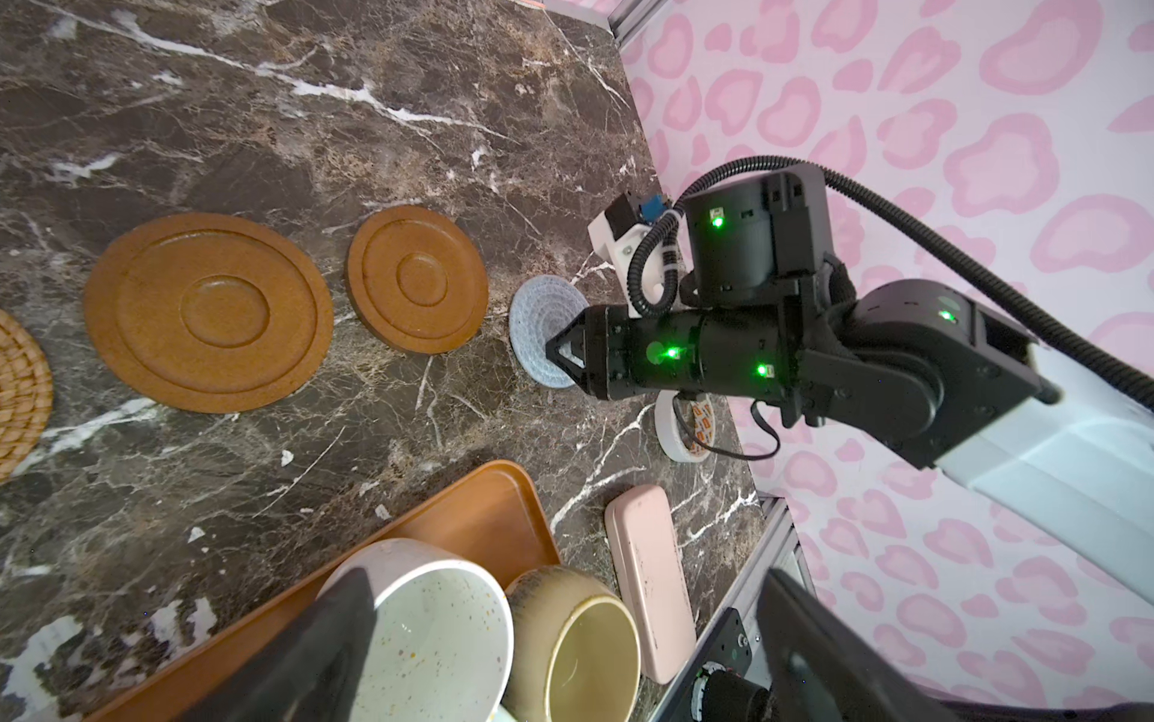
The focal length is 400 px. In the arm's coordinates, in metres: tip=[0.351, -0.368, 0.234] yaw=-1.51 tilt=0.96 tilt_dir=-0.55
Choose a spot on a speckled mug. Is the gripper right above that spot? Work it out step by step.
Speckled mug: pixel (439, 663)
Going straight down, the gripper lands at: (336, 521)
Gap right in the image ≈ 0.059 m
Gap up in the image ≈ -0.079 m
Image right, in the arm's axes = (cos(yaw), sin(yaw)) = (cos(-1.51), sin(-1.51)) = (0.061, -0.998)
Image up, in the arm's axes = (-sin(yaw), cos(yaw)) = (0.998, 0.061)
Move = gap right · image right + gap up · image up = 0.059 · (0.061, -0.998) + (-0.079) · (0.998, 0.061) = (-0.075, -0.064) m
Target = tip + move = (0.351, -0.368) + (-0.075, -0.064) = (0.276, -0.432) m
Distance to move = √((-0.075)² + (-0.064)²) = 0.099 m
Lined up (within 0.02 m)? 0.099 ≥ 0.02, so no
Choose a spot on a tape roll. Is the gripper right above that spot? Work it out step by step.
Tape roll: pixel (683, 452)
Going straight down, the gripper lands at: (336, 521)
Gap right in the image ≈ 0.347 m
Gap up in the image ≈ 0.049 m
Image right, in the arm's axes = (cos(yaw), sin(yaw)) = (cos(-1.51), sin(-1.51)) = (0.061, -0.998)
Image up, in the arm's axes = (-sin(yaw), cos(yaw)) = (0.998, 0.061)
Move = gap right · image right + gap up · image up = 0.347 · (0.061, -0.998) + 0.049 · (0.998, 0.061) = (0.070, -0.343) m
Target = tip + move = (0.351, -0.368) + (0.070, -0.343) = (0.421, -0.711) m
Distance to move = √(0.070² + (-0.343)²) = 0.350 m
Lined up (within 0.02 m)? 0.350 ≥ 0.02, so no
